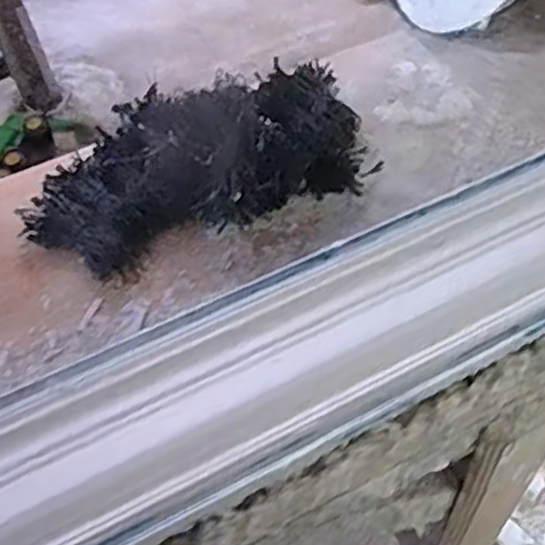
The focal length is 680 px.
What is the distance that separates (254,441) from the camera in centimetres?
61.8

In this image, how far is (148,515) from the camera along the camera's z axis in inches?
23.18

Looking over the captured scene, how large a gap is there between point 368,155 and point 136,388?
0.42m

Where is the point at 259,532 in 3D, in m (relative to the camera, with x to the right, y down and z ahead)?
(-0.012, 0.238, 0.624)

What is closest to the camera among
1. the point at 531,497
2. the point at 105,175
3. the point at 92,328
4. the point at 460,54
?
the point at 92,328

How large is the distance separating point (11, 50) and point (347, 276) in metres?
1.75

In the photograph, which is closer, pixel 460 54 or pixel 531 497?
pixel 531 497

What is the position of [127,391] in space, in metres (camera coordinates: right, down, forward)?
(-0.140, 0.115, 0.661)

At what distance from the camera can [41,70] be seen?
2.13 metres

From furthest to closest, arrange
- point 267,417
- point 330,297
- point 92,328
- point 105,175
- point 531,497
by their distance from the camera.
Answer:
point 531,497 → point 105,175 → point 92,328 → point 330,297 → point 267,417

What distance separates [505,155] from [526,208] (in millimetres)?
163

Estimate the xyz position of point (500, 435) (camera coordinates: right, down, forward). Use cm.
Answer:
(24.0, 17.1, 70.8)

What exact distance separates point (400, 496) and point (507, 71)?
1966 mm

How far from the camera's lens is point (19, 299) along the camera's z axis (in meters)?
0.82

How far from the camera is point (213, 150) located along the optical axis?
81.4 cm

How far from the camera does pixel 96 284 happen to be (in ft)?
2.69

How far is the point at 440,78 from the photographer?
3.343ft

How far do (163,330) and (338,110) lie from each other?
39.5cm

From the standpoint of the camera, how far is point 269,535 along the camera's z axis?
2.073 ft

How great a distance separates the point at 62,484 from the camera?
1.980ft

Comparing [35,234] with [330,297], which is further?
[35,234]

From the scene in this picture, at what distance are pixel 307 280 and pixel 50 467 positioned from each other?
1.016 ft
